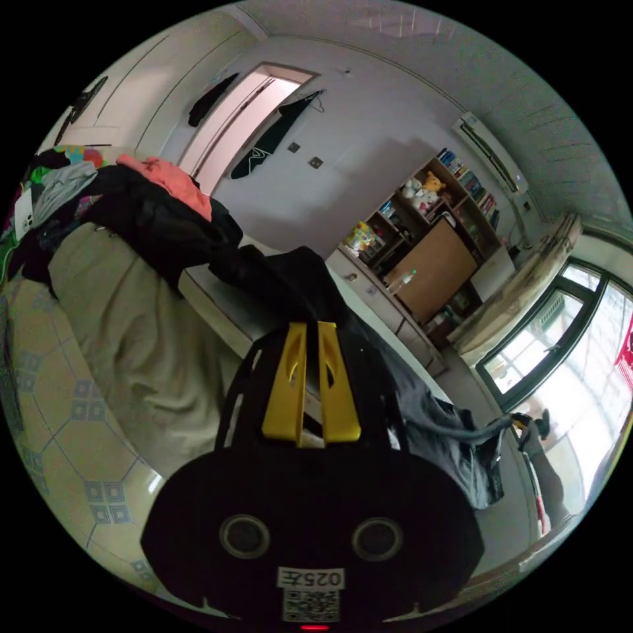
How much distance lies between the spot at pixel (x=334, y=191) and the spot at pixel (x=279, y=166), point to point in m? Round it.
0.7 metres
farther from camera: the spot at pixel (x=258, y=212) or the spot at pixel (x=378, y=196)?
The spot at pixel (x=258, y=212)
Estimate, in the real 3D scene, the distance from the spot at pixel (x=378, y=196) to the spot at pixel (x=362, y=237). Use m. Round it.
0.5 metres
